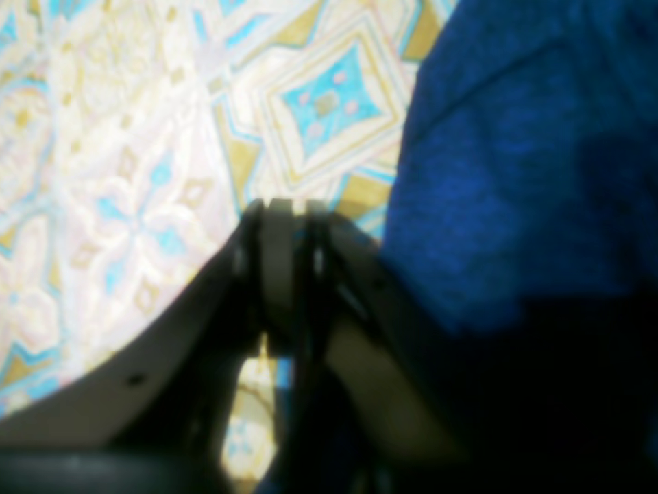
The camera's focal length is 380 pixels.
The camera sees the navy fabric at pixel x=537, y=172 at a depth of 3.7 in.
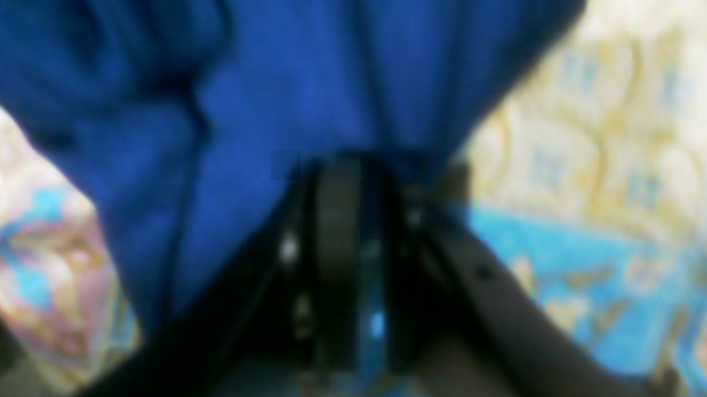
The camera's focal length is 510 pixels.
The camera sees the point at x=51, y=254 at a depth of 7.1 in.
